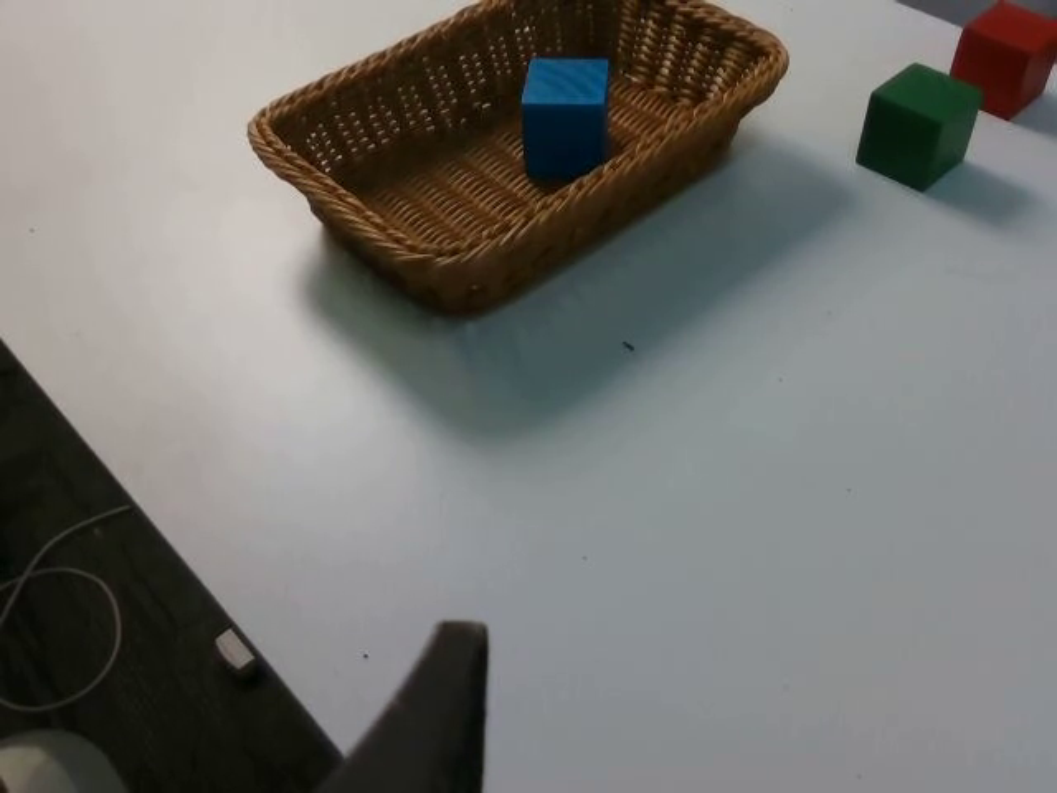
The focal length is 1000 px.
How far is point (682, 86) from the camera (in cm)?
68.1
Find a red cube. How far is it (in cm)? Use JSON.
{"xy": [1008, 55], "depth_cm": 65.3}
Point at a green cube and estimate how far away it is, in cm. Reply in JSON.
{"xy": [920, 124], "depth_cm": 60.2}
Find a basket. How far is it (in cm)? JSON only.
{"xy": [397, 240], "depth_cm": 51.4}
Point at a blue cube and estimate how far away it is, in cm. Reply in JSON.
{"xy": [565, 116], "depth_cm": 59.7}
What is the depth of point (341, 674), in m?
0.423
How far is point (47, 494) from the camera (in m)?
1.487
